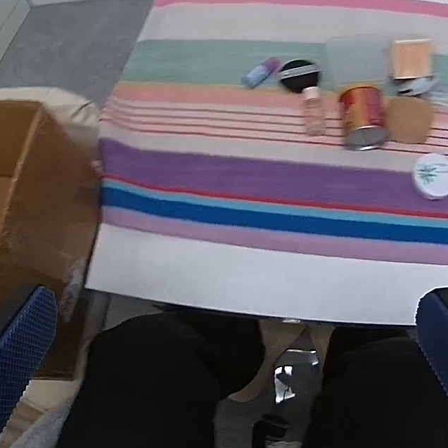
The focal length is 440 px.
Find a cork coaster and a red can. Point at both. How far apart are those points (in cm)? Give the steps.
Cork coaster: at (410, 121), depth ≈ 50.6 cm
Red can: at (364, 118), depth ≈ 48.1 cm
Offset across the image ≈ 6.9 cm
Depth offset = 50.6 - 48.1 = 2.5 cm
Distance = sqrt(offset across the image^2 + depth offset^2) = sqrt(6.9^2 + 2.5^2) = 7.3 cm
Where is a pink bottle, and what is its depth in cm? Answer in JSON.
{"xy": [312, 112], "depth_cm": 54.0}
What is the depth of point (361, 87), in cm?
49.7
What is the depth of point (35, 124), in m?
0.392
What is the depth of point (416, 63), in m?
0.515
